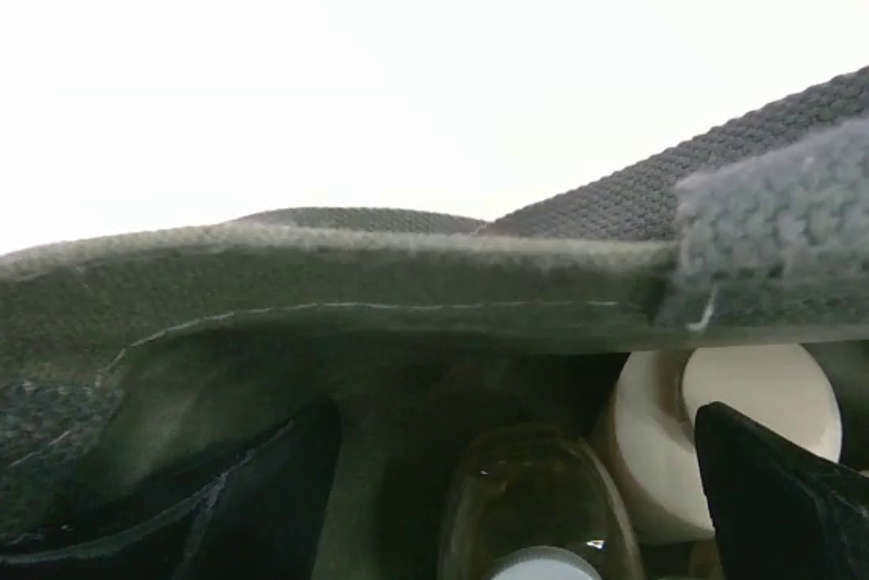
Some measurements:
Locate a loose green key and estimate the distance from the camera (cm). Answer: I can't tell, because I don't see any loose green key.
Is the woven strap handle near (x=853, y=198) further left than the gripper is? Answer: no
